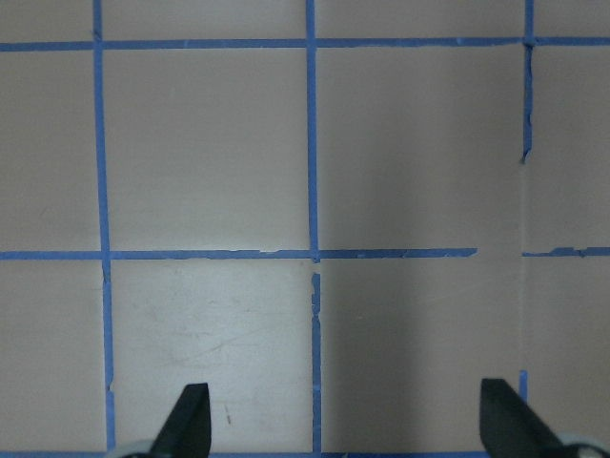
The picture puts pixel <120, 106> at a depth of 50.2 cm.
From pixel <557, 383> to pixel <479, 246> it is 18.5 cm.
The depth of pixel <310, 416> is 51.7 cm.
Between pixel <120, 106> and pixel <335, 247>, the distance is 29.3 cm.
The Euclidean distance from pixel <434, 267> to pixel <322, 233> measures 13.4 cm.
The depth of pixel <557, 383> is 51.5 cm.
